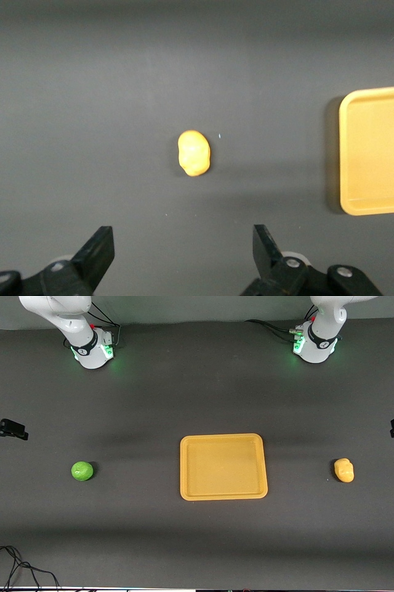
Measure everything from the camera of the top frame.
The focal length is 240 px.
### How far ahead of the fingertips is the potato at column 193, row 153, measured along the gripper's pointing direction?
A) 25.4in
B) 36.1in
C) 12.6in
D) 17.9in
C)

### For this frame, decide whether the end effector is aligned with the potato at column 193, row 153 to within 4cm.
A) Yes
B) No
A)

